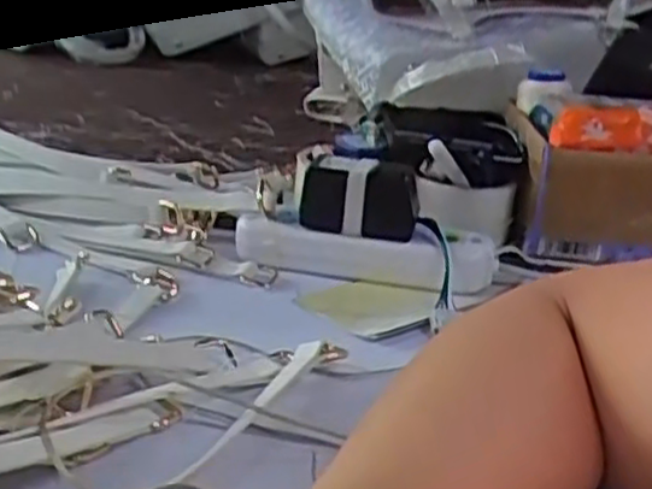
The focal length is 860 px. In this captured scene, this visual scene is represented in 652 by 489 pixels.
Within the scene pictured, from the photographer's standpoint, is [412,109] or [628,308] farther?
[412,109]

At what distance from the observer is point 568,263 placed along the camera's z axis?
63.7 centimetres

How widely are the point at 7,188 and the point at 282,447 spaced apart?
0.37 metres

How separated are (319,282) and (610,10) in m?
0.44

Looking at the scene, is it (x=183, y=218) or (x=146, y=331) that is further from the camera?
(x=183, y=218)

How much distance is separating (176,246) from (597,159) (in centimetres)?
30.3

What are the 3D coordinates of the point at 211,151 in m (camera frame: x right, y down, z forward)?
(-0.114, -0.093, 0.854)

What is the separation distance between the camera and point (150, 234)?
1.936 feet

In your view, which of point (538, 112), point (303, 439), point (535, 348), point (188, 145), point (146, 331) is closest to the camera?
point (535, 348)

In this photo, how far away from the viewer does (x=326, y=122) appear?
1.02 m

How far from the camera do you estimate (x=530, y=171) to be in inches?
24.79

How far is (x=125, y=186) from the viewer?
0.63 meters

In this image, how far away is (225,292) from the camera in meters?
0.54

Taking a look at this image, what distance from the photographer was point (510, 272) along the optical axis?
571 millimetres

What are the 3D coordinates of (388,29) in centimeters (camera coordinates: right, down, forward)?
(5.9, -20.3, 80.8)

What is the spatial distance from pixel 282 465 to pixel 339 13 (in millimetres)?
502

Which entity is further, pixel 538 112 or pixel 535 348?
pixel 538 112

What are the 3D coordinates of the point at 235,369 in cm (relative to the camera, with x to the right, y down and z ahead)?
(-4.6, 6.3, 43.4)

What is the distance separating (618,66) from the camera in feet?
2.34

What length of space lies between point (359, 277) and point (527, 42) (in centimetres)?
31.3

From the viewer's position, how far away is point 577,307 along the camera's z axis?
35.3 cm

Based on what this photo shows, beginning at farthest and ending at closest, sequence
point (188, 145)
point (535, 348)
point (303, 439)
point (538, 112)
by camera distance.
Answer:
point (188, 145), point (538, 112), point (303, 439), point (535, 348)

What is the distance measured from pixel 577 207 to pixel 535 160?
0.05 m
